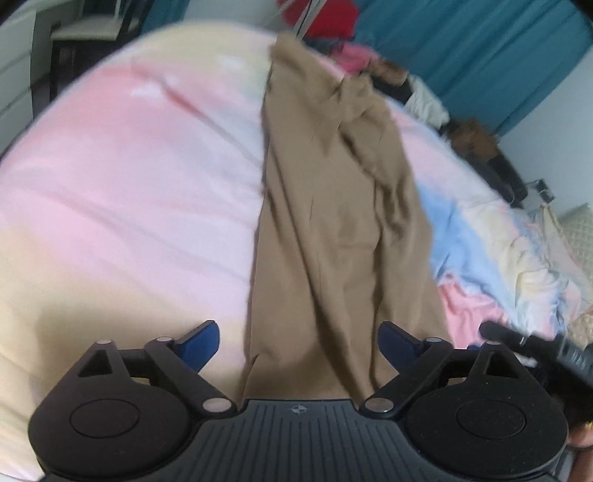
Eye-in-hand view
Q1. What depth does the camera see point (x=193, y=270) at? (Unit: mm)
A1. 181

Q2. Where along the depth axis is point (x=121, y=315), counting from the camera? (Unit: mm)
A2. 142

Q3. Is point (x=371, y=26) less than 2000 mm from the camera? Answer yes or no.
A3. yes

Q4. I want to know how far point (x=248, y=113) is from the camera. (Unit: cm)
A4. 30.1

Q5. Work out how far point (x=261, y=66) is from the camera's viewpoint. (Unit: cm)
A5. 38.0

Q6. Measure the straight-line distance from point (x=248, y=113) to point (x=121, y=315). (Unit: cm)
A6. 26.8

